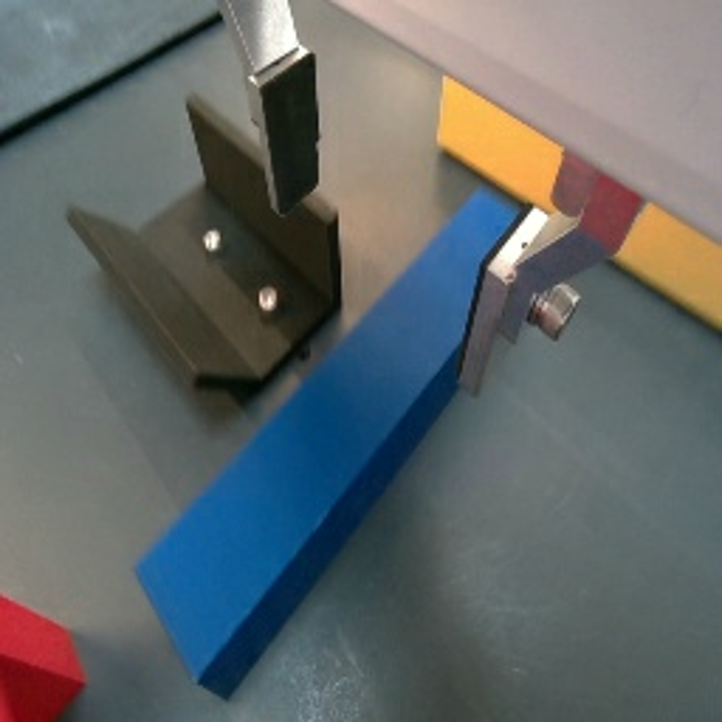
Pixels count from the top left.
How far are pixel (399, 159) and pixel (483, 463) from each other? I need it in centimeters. Approx. 17.3 centimeters.
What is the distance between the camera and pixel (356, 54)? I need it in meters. Approx. 0.364 meters.
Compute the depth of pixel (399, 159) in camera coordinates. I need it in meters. Approx. 0.298 meters.
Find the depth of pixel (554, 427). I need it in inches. Approx. 8.1 inches.
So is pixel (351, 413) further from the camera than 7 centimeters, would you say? Yes.
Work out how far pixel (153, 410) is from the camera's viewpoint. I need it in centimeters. Approx. 21.5 centimeters.
